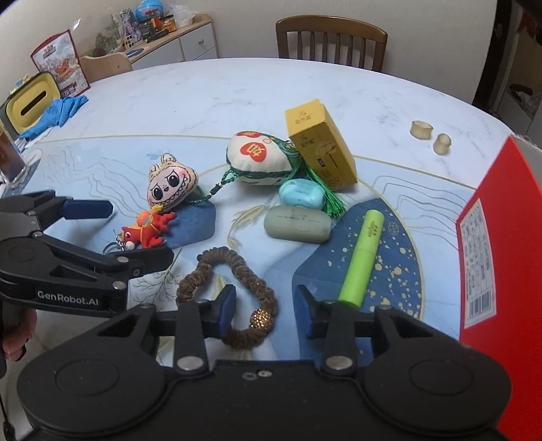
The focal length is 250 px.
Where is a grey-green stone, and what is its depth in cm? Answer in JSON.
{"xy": [297, 224], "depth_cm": 19.1}
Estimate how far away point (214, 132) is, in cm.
29.4
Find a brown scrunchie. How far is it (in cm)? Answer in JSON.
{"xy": [247, 276], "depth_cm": 17.1}
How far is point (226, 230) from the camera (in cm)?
21.0
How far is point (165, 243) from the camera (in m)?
0.21
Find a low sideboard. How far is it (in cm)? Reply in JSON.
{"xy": [176, 44], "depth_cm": 71.0}
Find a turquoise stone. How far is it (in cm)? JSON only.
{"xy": [301, 194], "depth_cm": 19.9}
